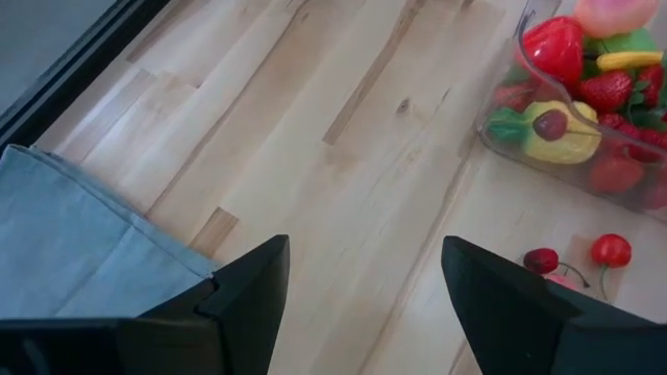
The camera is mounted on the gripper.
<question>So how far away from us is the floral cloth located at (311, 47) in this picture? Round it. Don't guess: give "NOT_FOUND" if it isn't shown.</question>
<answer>NOT_FOUND</answer>
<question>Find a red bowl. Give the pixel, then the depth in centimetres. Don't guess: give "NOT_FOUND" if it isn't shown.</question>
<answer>NOT_FOUND</answer>
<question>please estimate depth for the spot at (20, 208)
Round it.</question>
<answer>27 cm.</answer>
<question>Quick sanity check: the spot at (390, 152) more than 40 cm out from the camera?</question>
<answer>Nope.</answer>
